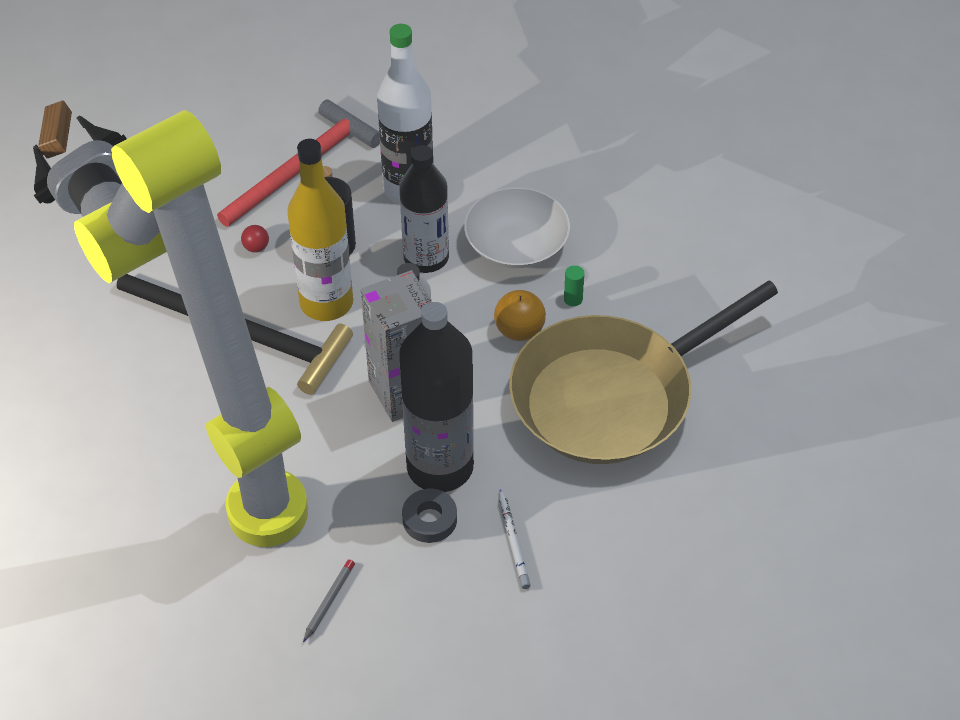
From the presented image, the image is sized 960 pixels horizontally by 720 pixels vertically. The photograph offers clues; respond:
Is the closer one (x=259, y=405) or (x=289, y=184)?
(x=259, y=405)

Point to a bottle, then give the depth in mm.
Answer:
(319, 240), 2262 mm

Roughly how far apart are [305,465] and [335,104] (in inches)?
25.77

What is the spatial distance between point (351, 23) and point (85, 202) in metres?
0.958

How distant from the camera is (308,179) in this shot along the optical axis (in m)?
2.204

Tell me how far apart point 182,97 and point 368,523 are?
850 mm

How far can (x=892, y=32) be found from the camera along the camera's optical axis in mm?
2761

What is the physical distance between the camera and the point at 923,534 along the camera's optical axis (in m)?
2.172

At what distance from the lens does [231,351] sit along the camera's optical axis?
1.932 metres

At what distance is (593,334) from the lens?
2.346 meters

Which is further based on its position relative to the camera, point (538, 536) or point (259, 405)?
point (538, 536)

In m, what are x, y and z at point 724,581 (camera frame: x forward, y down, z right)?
(2.130, 0.275, 0.303)

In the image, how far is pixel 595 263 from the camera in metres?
2.457

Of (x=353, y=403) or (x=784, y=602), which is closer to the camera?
(x=784, y=602)

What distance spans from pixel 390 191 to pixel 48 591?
77.6cm

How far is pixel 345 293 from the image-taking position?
2369 millimetres

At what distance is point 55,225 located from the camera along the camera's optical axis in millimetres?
2506

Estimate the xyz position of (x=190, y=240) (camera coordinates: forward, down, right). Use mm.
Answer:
(1826, -127, -308)
